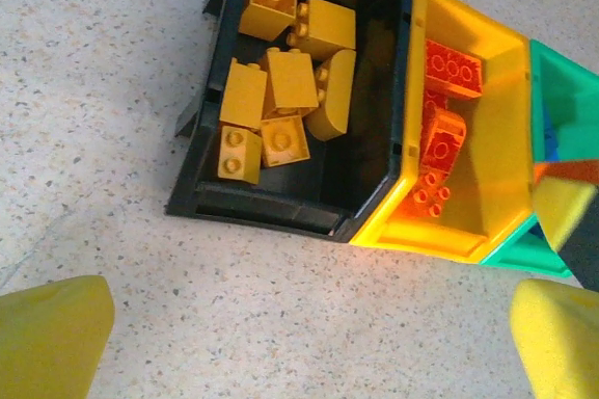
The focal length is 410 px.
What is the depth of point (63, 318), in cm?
7.7
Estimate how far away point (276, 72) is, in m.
0.259
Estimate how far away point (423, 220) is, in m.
0.283
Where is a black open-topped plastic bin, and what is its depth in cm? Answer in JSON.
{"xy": [342, 182], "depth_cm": 27.5}
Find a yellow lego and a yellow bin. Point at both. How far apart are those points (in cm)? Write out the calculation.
Yellow lego: pixel (323, 30), depth ≈ 28.0 cm
Yellow bin: pixel (489, 182), depth ≈ 31.4 cm
Difference across the image ≈ 17.0 cm
Depth difference = 31.4 - 28.0 = 3.4 cm
Distance = √(difference across the image² + depth difference²) = √(17.0² + 3.4²) = 17.3 cm
